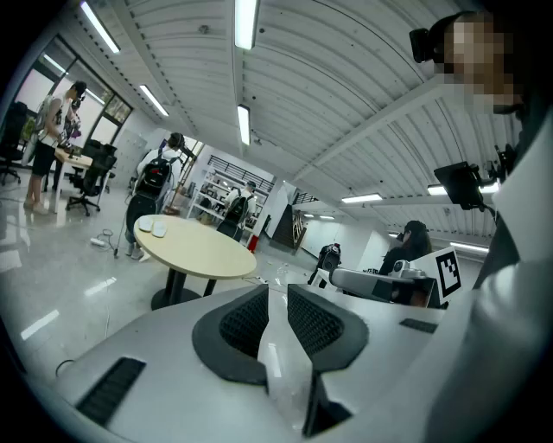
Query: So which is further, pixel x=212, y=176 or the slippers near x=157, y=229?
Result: pixel x=212, y=176
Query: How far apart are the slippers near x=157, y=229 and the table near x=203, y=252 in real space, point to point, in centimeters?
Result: approximately 35.1 centimeters
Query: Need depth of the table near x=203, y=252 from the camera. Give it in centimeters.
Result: approximately 80.2 centimeters
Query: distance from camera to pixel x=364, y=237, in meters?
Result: approximately 4.467 meters
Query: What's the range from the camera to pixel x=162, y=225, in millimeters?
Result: approximately 775 millimeters
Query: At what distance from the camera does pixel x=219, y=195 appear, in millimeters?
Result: approximately 3844 millimeters
